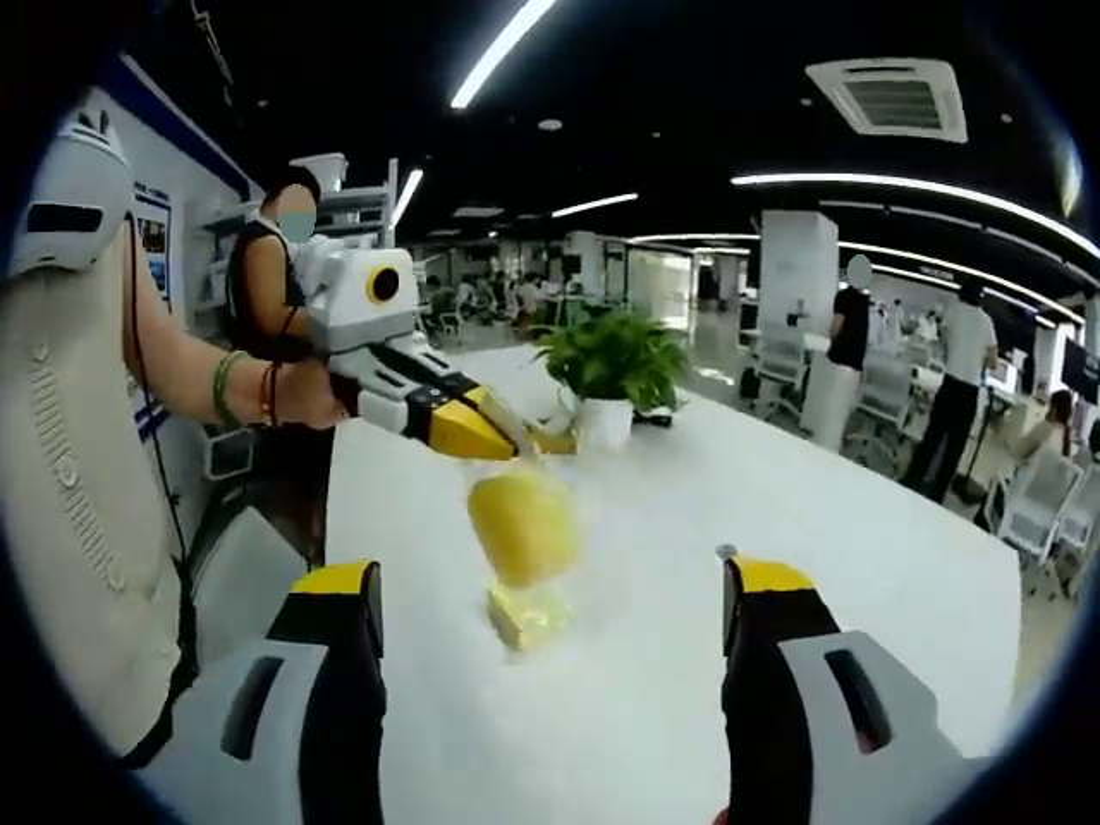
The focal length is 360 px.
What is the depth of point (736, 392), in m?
3.954
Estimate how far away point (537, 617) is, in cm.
37.8
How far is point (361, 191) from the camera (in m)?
1.694
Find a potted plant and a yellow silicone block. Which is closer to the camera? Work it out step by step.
Potted plant: pixel (621, 360), depth ≈ 78.5 cm
Yellow silicone block: pixel (521, 514), depth ≈ 19.5 cm
Comparison: 19.5 < 78.5
Closer: yellow silicone block
